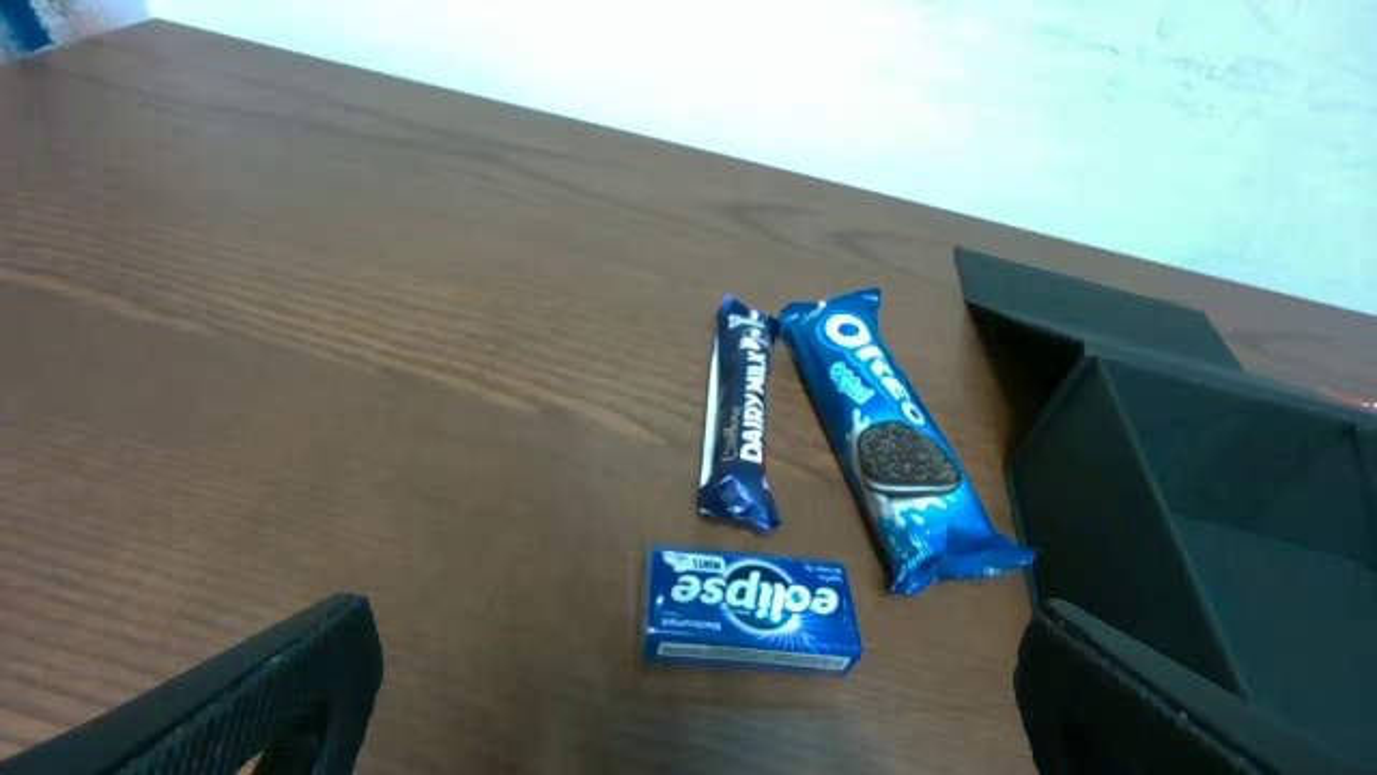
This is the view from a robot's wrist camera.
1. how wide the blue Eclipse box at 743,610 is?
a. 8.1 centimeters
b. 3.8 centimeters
b
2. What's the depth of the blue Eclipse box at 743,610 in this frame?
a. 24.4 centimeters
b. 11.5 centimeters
a
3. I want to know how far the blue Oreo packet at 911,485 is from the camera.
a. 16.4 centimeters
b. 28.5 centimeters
b
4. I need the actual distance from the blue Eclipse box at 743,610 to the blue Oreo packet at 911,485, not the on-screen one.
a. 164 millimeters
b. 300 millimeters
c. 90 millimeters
c
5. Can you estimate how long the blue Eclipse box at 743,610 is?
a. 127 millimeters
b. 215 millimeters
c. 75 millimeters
c
